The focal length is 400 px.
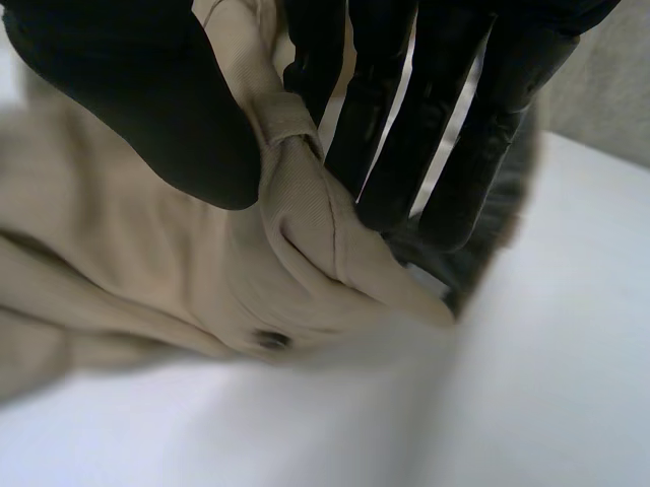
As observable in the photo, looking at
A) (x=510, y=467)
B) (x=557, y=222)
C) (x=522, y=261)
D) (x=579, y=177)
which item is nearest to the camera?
(x=510, y=467)

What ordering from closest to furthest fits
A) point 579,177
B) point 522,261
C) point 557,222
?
point 522,261 < point 557,222 < point 579,177

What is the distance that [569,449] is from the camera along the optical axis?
19.7cm

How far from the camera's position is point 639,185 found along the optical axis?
49.7cm

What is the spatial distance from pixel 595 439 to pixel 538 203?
0.817ft

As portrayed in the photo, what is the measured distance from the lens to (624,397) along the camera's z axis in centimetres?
22.4

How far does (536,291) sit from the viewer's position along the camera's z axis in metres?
0.29

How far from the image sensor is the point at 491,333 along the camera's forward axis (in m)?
0.25

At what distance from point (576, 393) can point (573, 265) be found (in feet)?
0.43

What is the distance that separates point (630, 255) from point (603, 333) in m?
0.13

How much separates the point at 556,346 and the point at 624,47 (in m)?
0.50

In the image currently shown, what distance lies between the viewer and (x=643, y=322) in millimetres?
276

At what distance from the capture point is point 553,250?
33.2 cm

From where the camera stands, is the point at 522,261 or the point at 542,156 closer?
the point at 522,261

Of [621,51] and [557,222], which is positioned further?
[621,51]

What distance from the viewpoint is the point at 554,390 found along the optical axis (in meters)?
0.22

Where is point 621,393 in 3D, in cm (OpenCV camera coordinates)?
(17.1, 8.7, 22.6)

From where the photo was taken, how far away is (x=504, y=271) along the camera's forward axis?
0.986 ft

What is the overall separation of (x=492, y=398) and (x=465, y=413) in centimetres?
1.9

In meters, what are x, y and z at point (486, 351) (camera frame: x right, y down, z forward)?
(0.099, 0.067, 0.239)

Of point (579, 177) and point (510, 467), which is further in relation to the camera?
point (579, 177)

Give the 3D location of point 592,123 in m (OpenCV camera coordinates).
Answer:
(0.396, -0.171, 0.578)

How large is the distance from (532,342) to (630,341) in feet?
0.23
